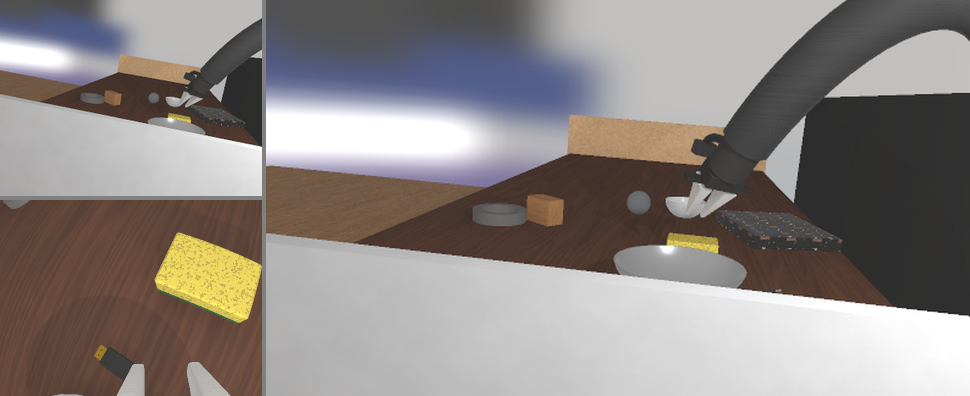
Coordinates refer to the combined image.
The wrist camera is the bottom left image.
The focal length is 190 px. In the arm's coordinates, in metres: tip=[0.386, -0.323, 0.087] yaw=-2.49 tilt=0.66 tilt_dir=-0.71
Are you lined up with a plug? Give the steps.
Plug: at (114, 361)
Where the gripper would land if lowered straight down: (171, 361)
Offset right in the picture ~ -0.056 m
Offset up in the picture ~ 0.001 m
Picture right, in the arm's axes = (cos(yaw), sin(yaw)) = (cos(-2.49), sin(-2.49)) = (-0.795, -0.606)
Picture up, in the arm's axes = (-sin(yaw), cos(yaw)) = (0.606, -0.795)
Move = offset right * picture right + offset up * picture up = -0.056 * (-0.795, -0.606) + 0.001 * (0.606, -0.795) = (0.045, 0.033) m
Goal = tip + move = (0.386, -0.323) + (0.045, 0.033) = (0.431, -0.290) m
Distance to move = sqrt(0.045**2 + 0.033**2) = 0.056 m
Lined up (within 0.02 m)? 0.056 >= 0.02, so no
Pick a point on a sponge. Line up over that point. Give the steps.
Sponge: at (209, 277)
Where the gripper would land if lowered straight down: (171, 361)
Offset right in the picture ~ 0.039 m
Offset up in the picture ~ 0.074 m
Picture right, in the arm's axes = (cos(yaw), sin(yaw)) = (cos(-2.49), sin(-2.49)) = (-0.795, -0.606)
Picture up, in the arm's axes = (-sin(yaw), cos(yaw)) = (0.606, -0.795)
Move = offset right * picture right + offset up * picture up = 0.039 * (-0.795, -0.606) + 0.074 * (0.606, -0.795) = (0.014, -0.082) m
Goal = tip + move = (0.386, -0.323) + (0.014, -0.082) = (0.400, -0.405) m
Distance to move = sqrt(0.014**2 + (-0.082)**2) = 0.083 m
Lined up before the move (within 0.02 m)? 0.083 >= 0.02, so no
